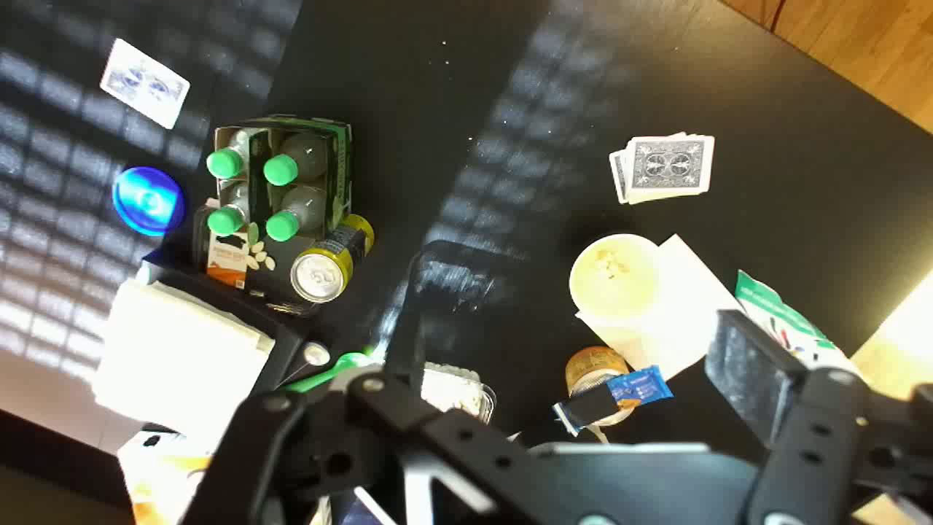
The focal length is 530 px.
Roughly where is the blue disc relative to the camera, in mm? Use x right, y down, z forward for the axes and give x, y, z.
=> [-407, -82, 677]
